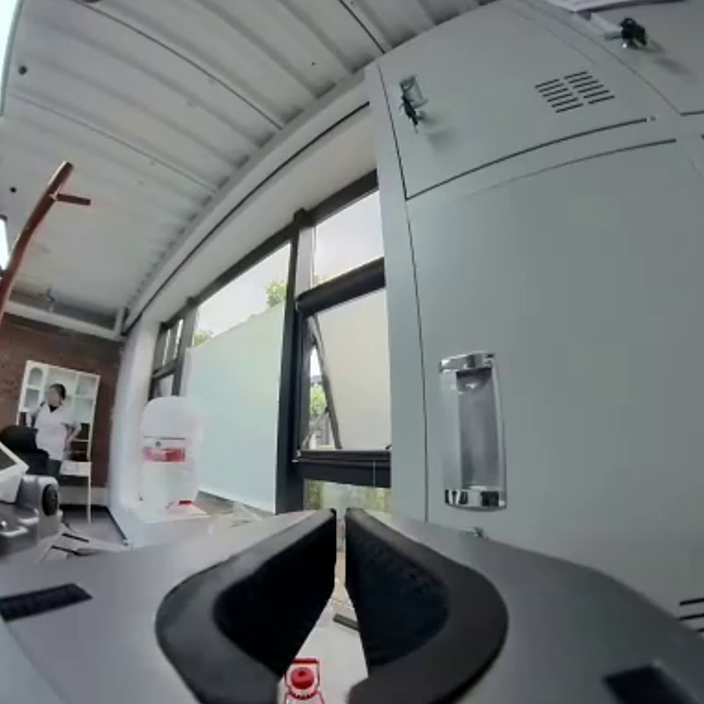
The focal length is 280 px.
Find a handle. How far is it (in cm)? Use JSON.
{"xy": [473, 451], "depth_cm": 17.4}
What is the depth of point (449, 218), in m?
0.22
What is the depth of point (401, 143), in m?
0.28
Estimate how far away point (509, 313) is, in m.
0.18
